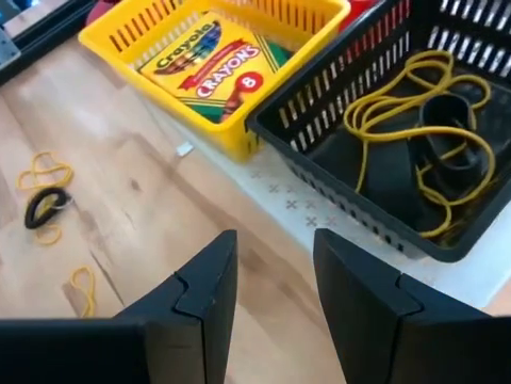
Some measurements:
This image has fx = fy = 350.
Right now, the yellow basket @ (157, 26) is 230 mm from the gripper tips.
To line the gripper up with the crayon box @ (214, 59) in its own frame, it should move 34 mm left and 56 mm up.
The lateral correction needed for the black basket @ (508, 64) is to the right.
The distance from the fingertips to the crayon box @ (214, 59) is 167 mm.
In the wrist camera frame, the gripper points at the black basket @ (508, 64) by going up.
